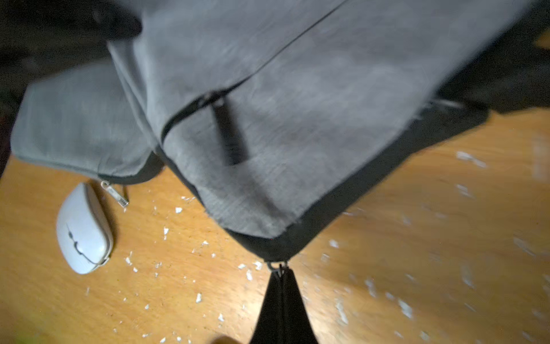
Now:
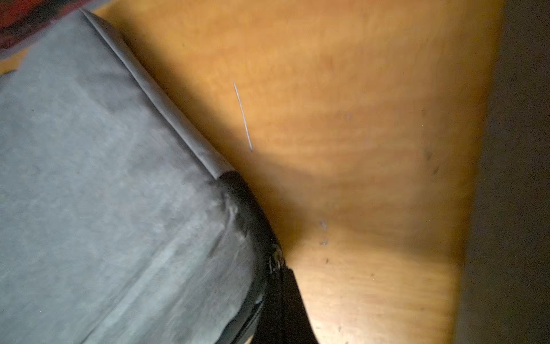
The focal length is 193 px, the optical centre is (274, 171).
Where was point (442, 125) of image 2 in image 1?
out of view
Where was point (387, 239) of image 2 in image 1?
out of view
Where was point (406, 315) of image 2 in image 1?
out of view
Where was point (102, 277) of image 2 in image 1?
out of view
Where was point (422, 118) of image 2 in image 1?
out of view
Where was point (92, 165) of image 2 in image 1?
out of view
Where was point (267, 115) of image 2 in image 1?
out of view
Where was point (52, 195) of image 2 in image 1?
out of view
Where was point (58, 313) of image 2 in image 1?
out of view
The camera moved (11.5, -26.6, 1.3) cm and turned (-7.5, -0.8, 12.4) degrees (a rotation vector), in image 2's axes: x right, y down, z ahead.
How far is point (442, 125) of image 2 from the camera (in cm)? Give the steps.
Same point in image 1: out of view, so can't triangulate
Depth ≈ 10.5 cm
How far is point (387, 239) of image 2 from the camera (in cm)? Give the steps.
Same point in image 1: out of view, so can't triangulate
Depth ≈ 11.3 cm
